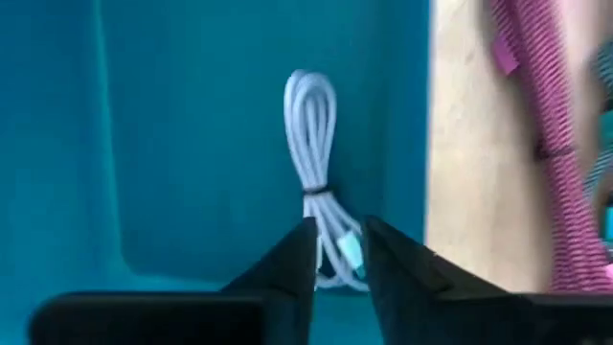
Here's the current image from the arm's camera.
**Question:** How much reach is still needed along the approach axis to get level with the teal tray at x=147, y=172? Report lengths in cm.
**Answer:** That'd be 7.8cm.

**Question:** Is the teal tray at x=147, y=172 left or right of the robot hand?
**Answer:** Should be left.

